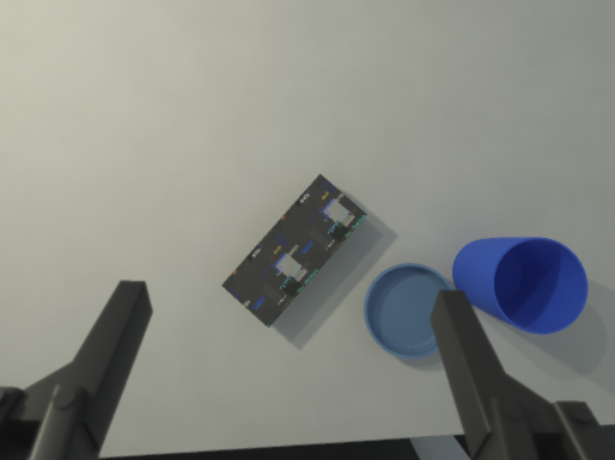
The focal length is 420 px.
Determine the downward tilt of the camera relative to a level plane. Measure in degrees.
89°
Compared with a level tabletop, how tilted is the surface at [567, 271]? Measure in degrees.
90°
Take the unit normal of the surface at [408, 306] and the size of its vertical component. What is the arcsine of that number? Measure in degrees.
90°
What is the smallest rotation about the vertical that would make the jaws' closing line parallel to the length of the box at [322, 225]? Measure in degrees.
50°
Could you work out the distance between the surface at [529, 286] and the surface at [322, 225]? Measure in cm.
24 centimetres
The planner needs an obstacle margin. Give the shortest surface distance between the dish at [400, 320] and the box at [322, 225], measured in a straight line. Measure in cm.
5 centimetres
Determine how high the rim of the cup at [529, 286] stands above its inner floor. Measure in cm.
11 centimetres
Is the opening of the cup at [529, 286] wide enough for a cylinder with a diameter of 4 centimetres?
yes
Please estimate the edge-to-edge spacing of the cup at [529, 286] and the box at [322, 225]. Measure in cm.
12 centimetres
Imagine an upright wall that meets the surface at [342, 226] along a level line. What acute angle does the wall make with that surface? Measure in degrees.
90°
